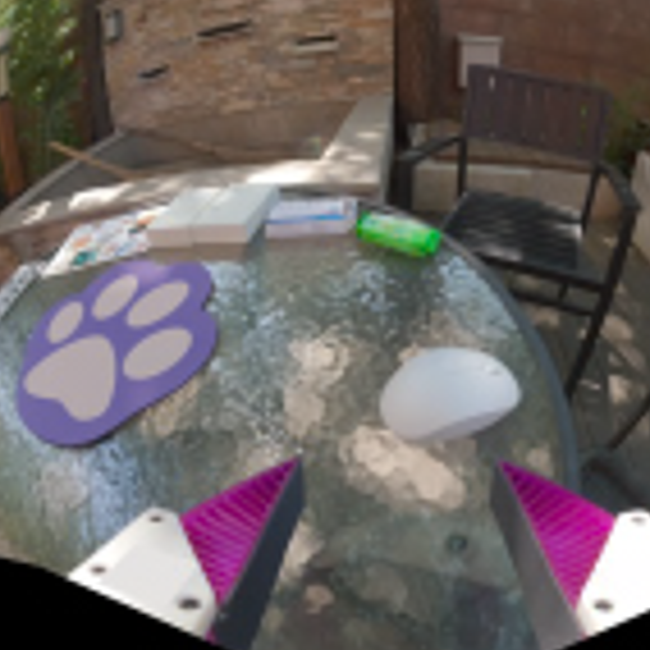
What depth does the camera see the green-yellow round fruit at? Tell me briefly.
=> This image doesn't seem to have a green-yellow round fruit in it.
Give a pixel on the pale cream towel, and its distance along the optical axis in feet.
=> I can't find the pale cream towel in this picture.
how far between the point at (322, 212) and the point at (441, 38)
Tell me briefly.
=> Roughly 9.7 ft.
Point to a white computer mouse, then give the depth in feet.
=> (450, 391), 0.8 ft
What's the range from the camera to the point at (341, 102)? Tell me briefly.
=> Roughly 8.8 ft from the viewpoint.
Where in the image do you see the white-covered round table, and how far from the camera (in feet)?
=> I don't see a white-covered round table.
